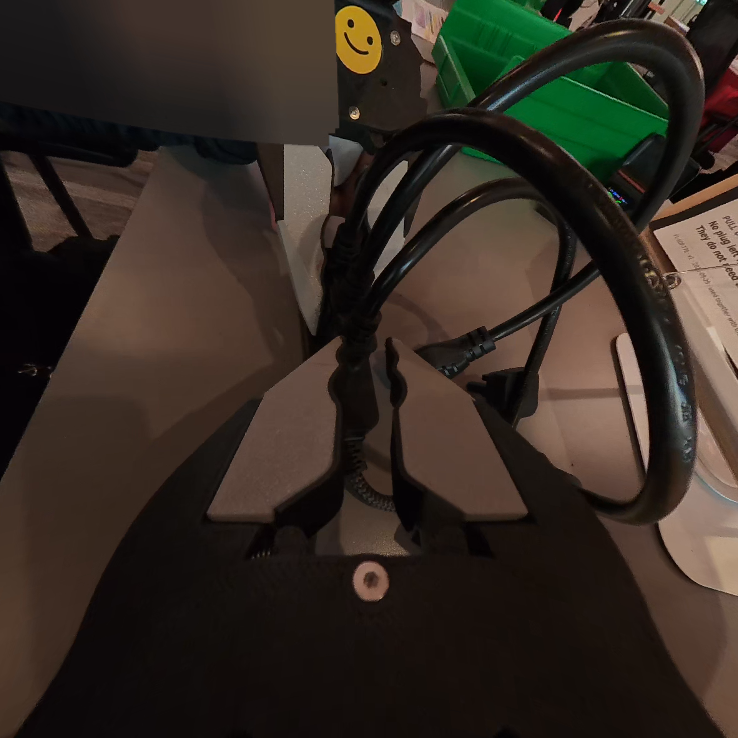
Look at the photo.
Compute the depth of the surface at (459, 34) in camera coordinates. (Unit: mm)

~440 millimeters.

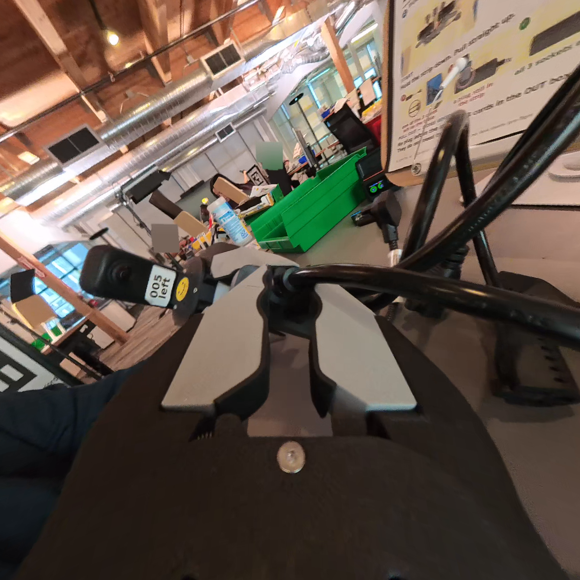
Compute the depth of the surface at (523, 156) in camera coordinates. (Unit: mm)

~74 millimeters.

